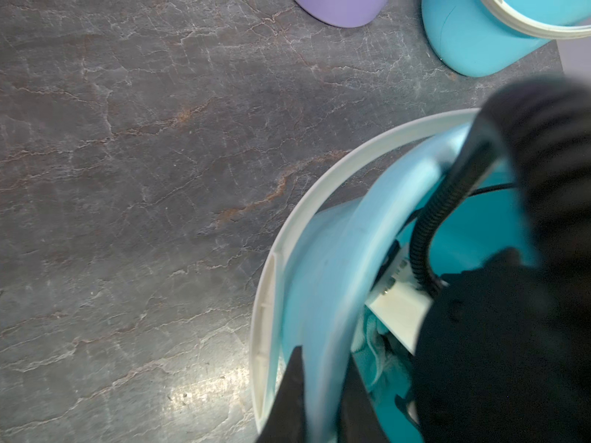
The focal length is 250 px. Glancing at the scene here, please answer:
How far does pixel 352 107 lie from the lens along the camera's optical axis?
0.305 m

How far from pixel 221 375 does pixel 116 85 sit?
0.270 meters

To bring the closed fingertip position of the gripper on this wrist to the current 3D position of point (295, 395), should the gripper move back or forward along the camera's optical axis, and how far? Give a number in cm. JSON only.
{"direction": "back", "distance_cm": 2.5}

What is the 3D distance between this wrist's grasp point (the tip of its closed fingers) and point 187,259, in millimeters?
182

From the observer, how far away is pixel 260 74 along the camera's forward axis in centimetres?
27.9

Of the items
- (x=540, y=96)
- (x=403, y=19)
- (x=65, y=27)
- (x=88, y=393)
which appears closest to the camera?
(x=540, y=96)

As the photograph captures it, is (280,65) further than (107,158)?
Yes

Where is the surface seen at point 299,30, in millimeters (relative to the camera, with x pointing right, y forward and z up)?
(6, 297, 215)

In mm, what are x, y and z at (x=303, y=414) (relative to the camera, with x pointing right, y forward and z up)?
(2, 66, -48)

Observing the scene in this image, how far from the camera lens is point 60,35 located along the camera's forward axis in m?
0.234

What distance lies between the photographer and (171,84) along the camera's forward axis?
254 mm

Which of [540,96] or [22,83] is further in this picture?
[22,83]

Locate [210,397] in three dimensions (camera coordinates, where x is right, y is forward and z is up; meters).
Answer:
(-0.076, 0.236, -0.151)

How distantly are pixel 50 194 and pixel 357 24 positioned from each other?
1.193 feet

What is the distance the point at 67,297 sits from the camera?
0.714 ft

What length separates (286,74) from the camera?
28.6 cm

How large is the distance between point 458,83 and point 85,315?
51.9cm

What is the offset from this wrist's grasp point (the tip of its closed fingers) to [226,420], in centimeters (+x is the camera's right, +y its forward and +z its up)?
(-7.0, 14.1, -12.2)

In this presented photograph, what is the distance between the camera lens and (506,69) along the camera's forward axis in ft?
1.295

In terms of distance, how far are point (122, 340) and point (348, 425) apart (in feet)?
0.773

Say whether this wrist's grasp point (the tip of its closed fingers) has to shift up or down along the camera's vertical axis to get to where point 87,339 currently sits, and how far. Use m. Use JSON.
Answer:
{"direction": "down", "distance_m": 0.041}

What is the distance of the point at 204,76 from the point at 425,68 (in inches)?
11.84

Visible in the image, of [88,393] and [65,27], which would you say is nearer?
[88,393]

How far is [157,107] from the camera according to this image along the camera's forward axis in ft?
0.815

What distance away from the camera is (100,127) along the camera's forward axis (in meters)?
0.235

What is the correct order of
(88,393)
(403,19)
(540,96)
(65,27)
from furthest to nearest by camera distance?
1. (403,19)
2. (65,27)
3. (88,393)
4. (540,96)

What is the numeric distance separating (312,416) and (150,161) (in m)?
0.246
